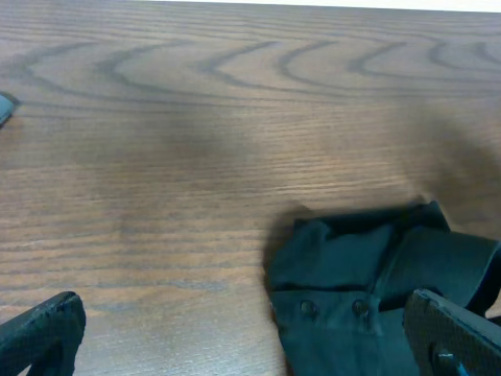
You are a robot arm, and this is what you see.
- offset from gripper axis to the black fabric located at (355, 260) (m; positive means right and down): (0.098, 0.119)
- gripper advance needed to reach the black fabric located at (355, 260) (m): 0.173
